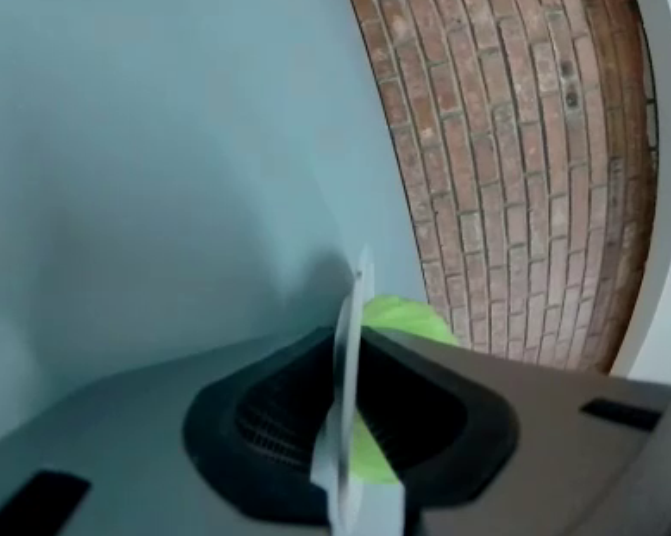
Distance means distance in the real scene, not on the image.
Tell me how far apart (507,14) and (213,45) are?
60.4 cm

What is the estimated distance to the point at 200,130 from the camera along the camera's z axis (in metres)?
0.10

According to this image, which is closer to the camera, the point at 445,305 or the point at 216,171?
the point at 216,171

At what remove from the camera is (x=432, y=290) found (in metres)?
0.72

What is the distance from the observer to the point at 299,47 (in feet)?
0.56

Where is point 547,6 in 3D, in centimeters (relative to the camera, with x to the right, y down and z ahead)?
(44.5, -50.3, 25.9)

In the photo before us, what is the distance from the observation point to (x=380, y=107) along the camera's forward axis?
0.46 metres

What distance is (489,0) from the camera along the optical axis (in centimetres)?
29.4

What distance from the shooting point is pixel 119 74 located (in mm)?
60

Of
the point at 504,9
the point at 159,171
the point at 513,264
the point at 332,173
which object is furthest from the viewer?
the point at 513,264

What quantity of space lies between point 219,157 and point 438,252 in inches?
24.85

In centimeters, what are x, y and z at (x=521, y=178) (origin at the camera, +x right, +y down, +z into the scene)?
(42.8, -18.6, 48.9)

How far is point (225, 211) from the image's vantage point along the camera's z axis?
0.11 m

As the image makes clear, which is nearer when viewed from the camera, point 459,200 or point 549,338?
point 459,200

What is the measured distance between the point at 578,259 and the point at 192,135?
2.783 ft

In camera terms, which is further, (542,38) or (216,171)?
(542,38)

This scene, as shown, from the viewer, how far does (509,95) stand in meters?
0.40

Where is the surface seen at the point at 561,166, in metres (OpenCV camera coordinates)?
(0.519, -0.204, 0.444)

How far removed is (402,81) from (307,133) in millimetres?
421

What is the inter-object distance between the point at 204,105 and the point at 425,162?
53.7 centimetres

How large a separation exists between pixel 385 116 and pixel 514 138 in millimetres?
296

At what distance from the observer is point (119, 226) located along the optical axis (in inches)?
2.71

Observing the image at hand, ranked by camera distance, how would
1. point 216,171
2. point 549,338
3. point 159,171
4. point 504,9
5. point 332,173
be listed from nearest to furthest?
1. point 159,171
2. point 216,171
3. point 332,173
4. point 504,9
5. point 549,338
